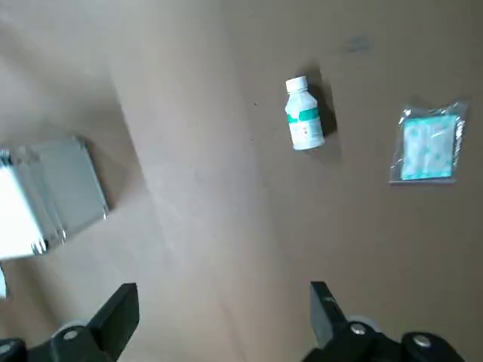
Left or right of the claw is the bottle @ (303, 124)? right
Along the gripper's forward direction, how far do the fingertips have left to the bottle @ (303, 124)? Roughly is fine. 10 inches
In the wrist camera image, does the gripper need to move up or down to point straight at the bottle @ (303, 124)? up
